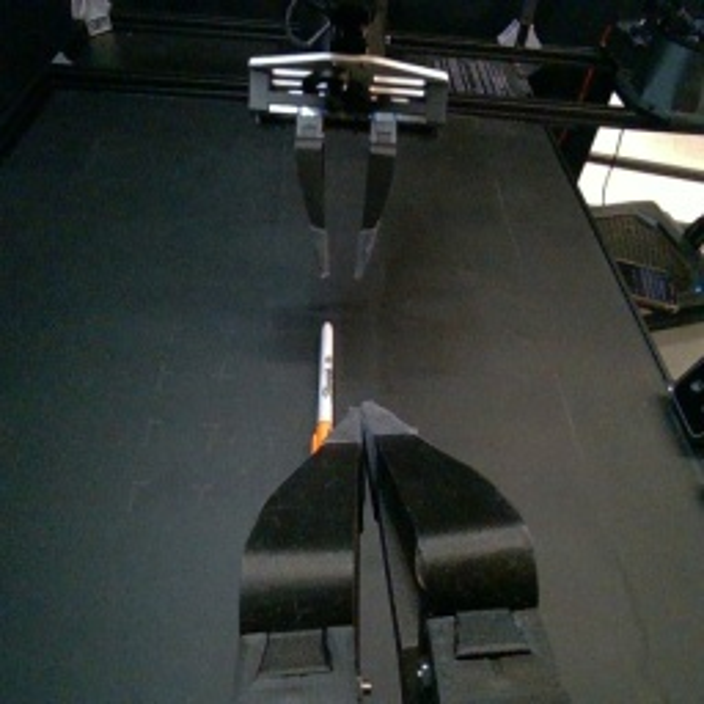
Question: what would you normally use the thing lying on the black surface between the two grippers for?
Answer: writing or marking

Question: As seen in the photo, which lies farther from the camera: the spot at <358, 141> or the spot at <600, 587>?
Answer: That would be the spot at <358, 141>.

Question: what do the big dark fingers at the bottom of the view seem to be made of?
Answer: black plastic

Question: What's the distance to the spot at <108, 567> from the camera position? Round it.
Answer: Roughly 29 cm.

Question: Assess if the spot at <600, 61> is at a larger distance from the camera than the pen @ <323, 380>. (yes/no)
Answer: Yes.

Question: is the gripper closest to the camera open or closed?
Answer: closed, tips together

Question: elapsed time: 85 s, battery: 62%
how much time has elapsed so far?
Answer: 85 seconds have elapsed so far.

